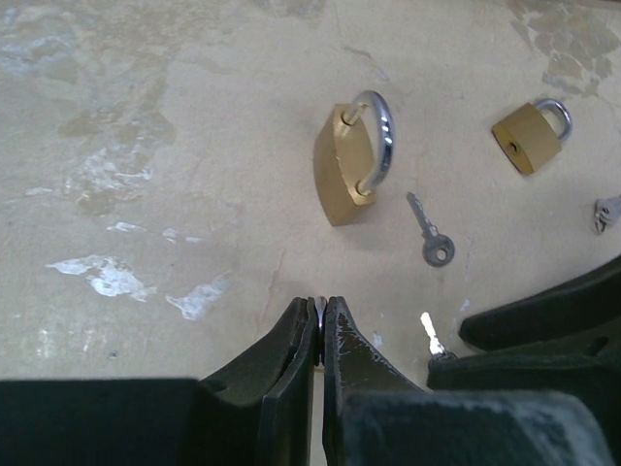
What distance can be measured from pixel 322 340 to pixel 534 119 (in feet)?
0.709

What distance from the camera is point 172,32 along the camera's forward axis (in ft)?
0.720

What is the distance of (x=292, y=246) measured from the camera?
0.208m

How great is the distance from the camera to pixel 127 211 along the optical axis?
0.642 feet

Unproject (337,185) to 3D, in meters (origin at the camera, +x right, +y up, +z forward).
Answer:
(0.012, 0.021, 0.189)

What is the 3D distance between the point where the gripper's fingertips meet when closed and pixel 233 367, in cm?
6.6

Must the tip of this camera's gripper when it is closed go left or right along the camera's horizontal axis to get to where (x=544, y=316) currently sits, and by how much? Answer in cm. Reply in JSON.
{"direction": "right", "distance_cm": 10.3}

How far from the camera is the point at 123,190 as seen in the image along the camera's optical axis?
0.197 metres

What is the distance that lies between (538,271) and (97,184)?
238 mm

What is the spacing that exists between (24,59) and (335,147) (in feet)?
0.488

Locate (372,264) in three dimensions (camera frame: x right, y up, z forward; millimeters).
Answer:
(32, -16, 215)

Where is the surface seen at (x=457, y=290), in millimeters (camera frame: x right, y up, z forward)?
(81, -32, 222)

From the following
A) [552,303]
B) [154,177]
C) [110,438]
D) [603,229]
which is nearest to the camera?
[110,438]

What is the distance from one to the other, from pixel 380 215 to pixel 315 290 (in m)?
0.054

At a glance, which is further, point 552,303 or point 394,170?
point 394,170

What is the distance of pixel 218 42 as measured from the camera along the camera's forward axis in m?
0.224

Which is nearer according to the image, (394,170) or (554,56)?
(394,170)

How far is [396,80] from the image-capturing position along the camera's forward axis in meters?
0.243

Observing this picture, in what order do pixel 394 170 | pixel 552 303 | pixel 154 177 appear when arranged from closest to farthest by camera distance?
pixel 552 303 < pixel 154 177 < pixel 394 170

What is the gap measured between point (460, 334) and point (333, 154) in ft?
0.380

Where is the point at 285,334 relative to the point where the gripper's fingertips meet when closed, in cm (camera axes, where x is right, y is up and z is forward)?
(-1.0, 0.1, -4.4)

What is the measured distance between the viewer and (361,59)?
0.241 m

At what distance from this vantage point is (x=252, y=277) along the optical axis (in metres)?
0.201

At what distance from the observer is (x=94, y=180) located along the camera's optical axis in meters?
0.196

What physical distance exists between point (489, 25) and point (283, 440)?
29.7 cm

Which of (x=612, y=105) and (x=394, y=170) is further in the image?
(x=612, y=105)

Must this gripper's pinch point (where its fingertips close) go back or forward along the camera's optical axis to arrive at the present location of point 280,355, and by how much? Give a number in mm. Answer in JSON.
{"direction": "back", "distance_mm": 58}
